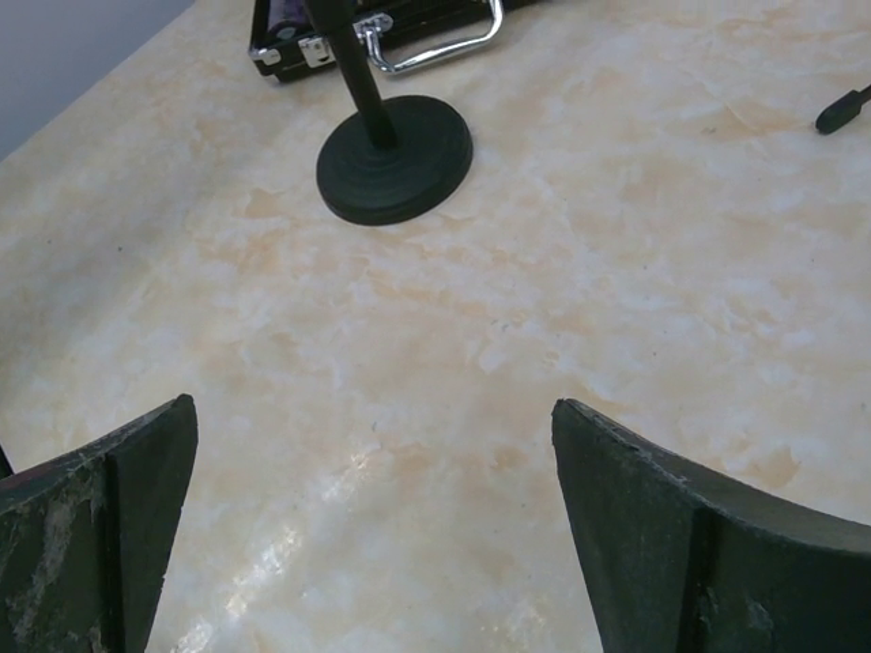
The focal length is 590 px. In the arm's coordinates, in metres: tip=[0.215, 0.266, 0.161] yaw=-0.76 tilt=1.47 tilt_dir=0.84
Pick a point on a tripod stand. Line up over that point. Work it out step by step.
Tripod stand: at (844, 109)
Going straight down, the gripper lands at: (475, 552)
Error right in the image ≈ 0.221 m
Error up in the image ≈ 0.206 m
Image right, in the arm's axes = (cos(yaw), sin(yaw)) = (cos(-0.76), sin(-0.76)) = (0.725, -0.689)
Image up, in the arm's axes = (-sin(yaw), cos(yaw)) = (0.689, 0.725)
Move = error right × image right + error up × image up = 0.221 × (0.725, -0.689) + 0.206 × (0.689, 0.725) = (0.302, -0.003) m
New position = tip + move = (0.215, 0.266) + (0.302, -0.003) = (0.517, 0.263) m
Length of the move = √(0.302² + (-0.003)²) = 0.302 m
Lined up before moving (within 0.02 m)? 0.302 ≥ 0.02, so no
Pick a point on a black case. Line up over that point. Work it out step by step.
Black case: at (290, 57)
Going straight down, the gripper lands at: (475, 552)
Error right in the image ≈ -0.111 m
Error up in the image ≈ 0.381 m
Image right, in the arm's axes = (cos(yaw), sin(yaw)) = (cos(-0.76), sin(-0.76)) = (0.725, -0.689)
Image up, in the arm's axes = (-sin(yaw), cos(yaw)) = (0.689, 0.725)
Move = error right × image right + error up × image up = -0.111 × (0.725, -0.689) + 0.381 × (0.689, 0.725) = (0.182, 0.353) m
New position = tip + move = (0.215, 0.266) + (0.182, 0.353) = (0.397, 0.619) m
Length of the move = √(0.182² + 0.353²) = 0.397 m
Lined up before moving (within 0.02 m)? 0.397 ≥ 0.02, so no
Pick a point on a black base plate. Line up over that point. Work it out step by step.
Black base plate: at (383, 184)
Going straight down, the gripper lands at: (475, 552)
Error right in the image ≈ -0.037 m
Error up in the image ≈ 0.226 m
Image right, in the arm's axes = (cos(yaw), sin(yaw)) = (cos(-0.76), sin(-0.76)) = (0.725, -0.689)
Image up, in the arm's axes = (-sin(yaw), cos(yaw)) = (0.689, 0.725)
Move = error right × image right + error up × image up = -0.037 × (0.725, -0.689) + 0.226 × (0.689, 0.725) = (0.129, 0.189) m
New position = tip + move = (0.215, 0.266) + (0.129, 0.189) = (0.344, 0.455) m
Length of the move = √(0.129² + 0.189²) = 0.229 m
Lined up before moving (within 0.02 m)? 0.229 ≥ 0.02, so no
